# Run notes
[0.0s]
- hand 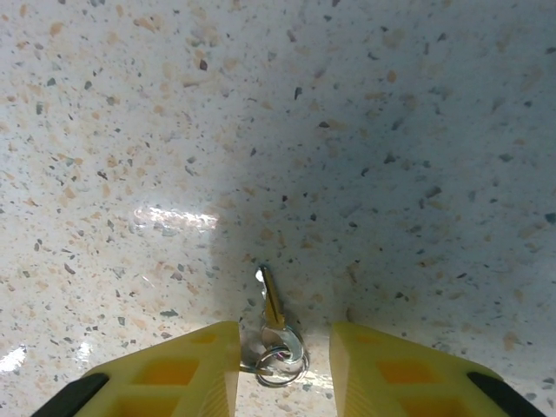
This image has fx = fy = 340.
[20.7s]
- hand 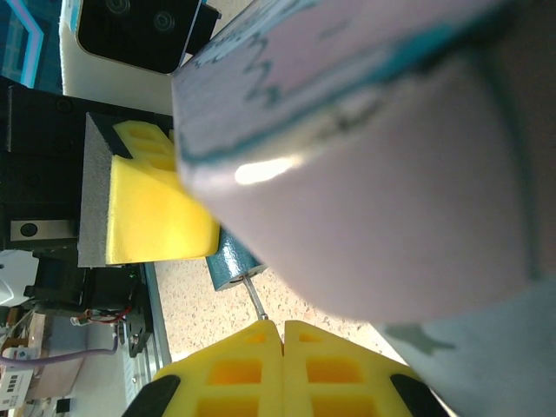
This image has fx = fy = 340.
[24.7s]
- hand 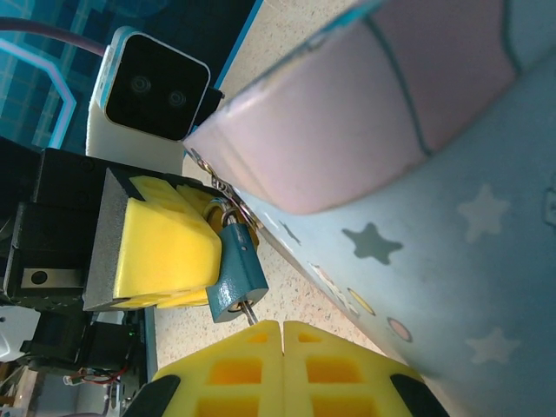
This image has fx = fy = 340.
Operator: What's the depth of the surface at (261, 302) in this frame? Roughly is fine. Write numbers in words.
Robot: eleven inches
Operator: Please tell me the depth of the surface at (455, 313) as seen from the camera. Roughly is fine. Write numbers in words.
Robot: two inches
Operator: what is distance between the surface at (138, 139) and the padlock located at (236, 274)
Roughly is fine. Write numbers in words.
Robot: four inches
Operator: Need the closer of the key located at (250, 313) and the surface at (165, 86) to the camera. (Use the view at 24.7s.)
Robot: the key located at (250, 313)
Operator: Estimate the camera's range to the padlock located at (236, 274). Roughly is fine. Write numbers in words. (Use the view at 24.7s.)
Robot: four inches
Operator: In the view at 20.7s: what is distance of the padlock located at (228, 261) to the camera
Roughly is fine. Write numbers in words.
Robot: four inches
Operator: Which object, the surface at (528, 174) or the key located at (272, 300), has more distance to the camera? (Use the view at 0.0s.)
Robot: the key located at (272, 300)
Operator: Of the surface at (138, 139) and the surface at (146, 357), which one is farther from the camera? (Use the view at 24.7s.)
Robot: the surface at (146, 357)
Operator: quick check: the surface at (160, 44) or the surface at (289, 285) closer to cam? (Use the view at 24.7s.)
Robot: the surface at (160, 44)
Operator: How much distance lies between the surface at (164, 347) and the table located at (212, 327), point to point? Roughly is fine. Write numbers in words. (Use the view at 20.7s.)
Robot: five inches
